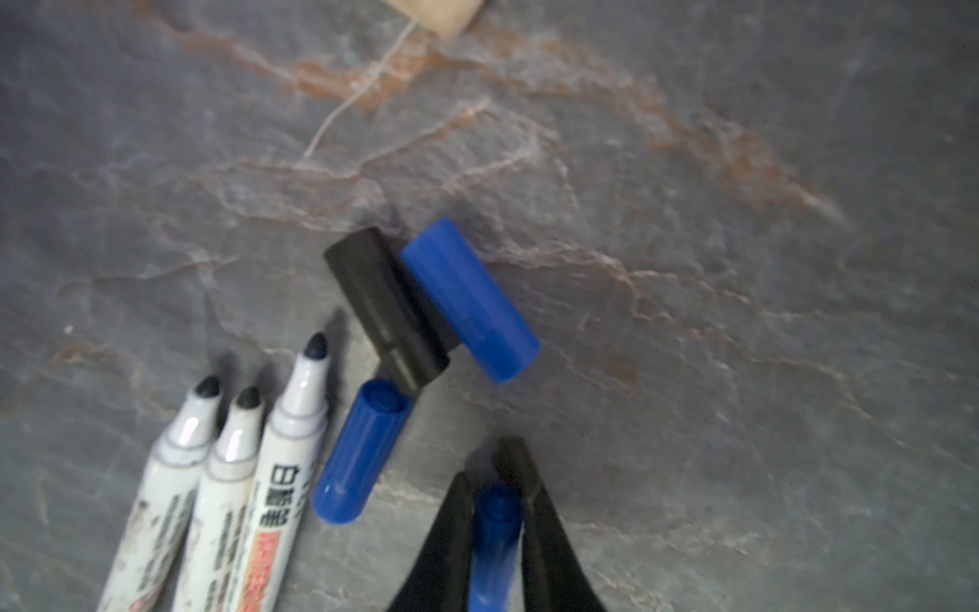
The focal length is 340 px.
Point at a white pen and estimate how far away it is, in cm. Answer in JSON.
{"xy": [171, 473], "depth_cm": 8.9}
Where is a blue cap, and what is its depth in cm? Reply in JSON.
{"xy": [454, 277], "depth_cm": 7.1}
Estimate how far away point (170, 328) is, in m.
0.091
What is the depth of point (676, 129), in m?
0.071
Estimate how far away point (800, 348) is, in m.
0.081
